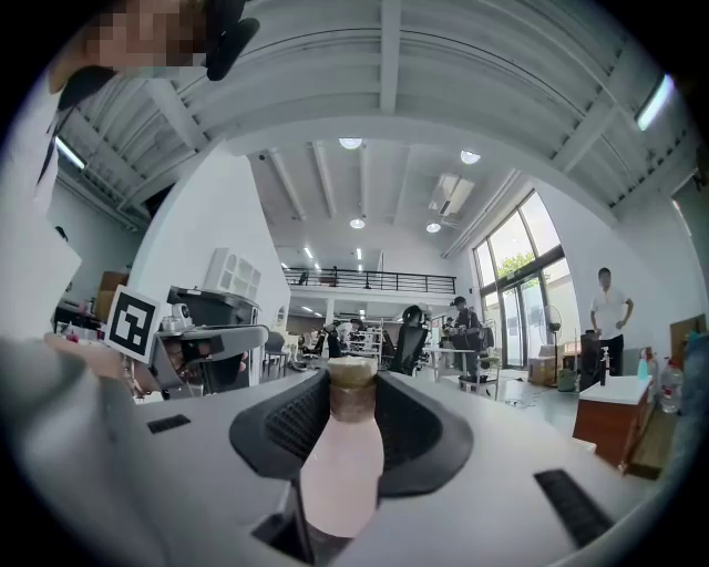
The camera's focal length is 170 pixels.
which of the spot at (459,153) and the spot at (223,232) does the camera see from farther away

The spot at (459,153)

camera distance: the spot at (294,272) less than the spot at (372,157)? (Y/N)

N

Quick check: how far is the spot at (223,232) from the spot at (372,157) (cm)?

478 cm

i need the depth for the spot at (374,210)
I need it in cm.

683 cm

What's the distance from my viewpoint to the spot at (356,261) (cm)?

803 cm

